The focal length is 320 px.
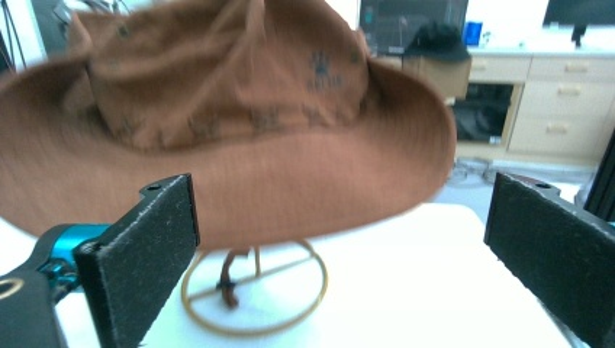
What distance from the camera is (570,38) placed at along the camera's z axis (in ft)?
7.537

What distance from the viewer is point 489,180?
220.3 cm

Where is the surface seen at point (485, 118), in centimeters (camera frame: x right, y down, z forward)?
(137.6, -42.8, 242.6)

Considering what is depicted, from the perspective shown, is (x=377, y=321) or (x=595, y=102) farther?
(x=595, y=102)

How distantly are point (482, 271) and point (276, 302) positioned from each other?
248mm

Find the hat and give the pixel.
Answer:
(240, 115)

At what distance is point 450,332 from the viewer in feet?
0.955

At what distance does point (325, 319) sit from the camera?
303mm

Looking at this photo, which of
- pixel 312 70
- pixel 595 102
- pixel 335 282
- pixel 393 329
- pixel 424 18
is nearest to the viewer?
pixel 312 70

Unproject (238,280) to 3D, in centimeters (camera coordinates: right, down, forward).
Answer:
(-7.6, 11.8, 34.7)

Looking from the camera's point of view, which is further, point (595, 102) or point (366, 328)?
point (595, 102)

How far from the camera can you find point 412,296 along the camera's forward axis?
0.332m

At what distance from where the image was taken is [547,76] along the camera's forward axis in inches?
85.67

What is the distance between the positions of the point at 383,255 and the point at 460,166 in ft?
7.636

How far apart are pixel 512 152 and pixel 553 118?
1.141 ft

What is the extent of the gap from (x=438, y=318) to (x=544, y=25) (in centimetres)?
290.4

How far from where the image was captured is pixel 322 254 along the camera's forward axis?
395 mm

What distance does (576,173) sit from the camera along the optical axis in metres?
2.281
